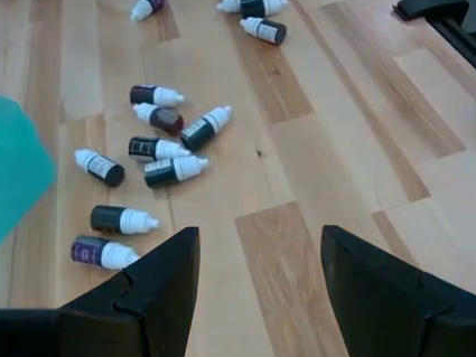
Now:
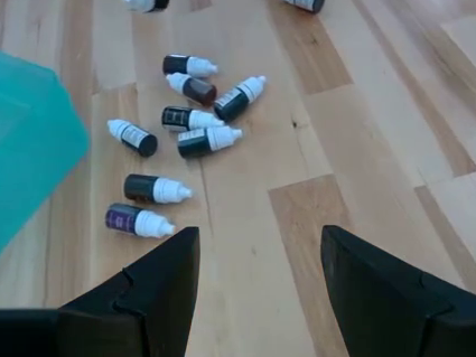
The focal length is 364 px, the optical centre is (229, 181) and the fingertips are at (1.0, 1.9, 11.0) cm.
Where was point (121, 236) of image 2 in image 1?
[87, 269]
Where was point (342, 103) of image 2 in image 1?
[304, 132]
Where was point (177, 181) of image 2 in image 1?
[144, 212]
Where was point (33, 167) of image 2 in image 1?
out of view
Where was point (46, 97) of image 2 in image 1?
[10, 128]
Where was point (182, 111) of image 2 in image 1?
[148, 141]
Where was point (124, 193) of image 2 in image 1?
[91, 224]
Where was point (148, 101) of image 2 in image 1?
[115, 131]
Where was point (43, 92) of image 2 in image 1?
[7, 123]
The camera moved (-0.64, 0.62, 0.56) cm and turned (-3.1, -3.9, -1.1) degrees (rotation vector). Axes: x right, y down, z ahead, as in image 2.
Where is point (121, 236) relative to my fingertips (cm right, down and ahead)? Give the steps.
Same point in image 1: (87, 269)
Lens distortion: small
Corrected for the turn = (87, 269) rotated by (3.1, 3.9, 1.1) degrees = (115, 244)
Parallax in y = 244 − 236 = 8 px, too small to triangulate
Depth by eye ≈ 25.5 cm
Right of the camera = (x − centre x) × depth ÷ focal length = (121 − 229) × 25.5 ÷ 364 = -7.6 cm
Down from the camera = (y − centre y) × depth ÷ focal length = (236 − 181) × 25.5 ÷ 364 = 3.9 cm
From the fingertips = (right, down, depth) − fingertips = (-7.6, 3.9, 25.5) − (1.0, 1.9, 11.0) = (-8.6, 2.0, 14.5) cm
Between the fingers? no
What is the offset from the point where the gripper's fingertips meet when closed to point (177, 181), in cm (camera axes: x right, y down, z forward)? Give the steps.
Same point in image 1: (144, 212)
Lens distortion: small, but there's too little parallax to triangulate reliably
Depth by eye ≈ 25.5 cm
Right of the camera = (x − centre x) × depth ÷ focal length = (177 − 229) × 25.5 ÷ 364 = -3.6 cm
Down from the camera = (y − centre y) × depth ÷ focal length = (181 − 181) × 25.5 ÷ 364 = 0.0 cm
From the fingertips = (right, down, depth) − fingertips = (-3.6, 0.0, 25.5) − (1.0, 1.9, 11.0) = (-4.6, -1.9, 14.5) cm
Between the fingers? no
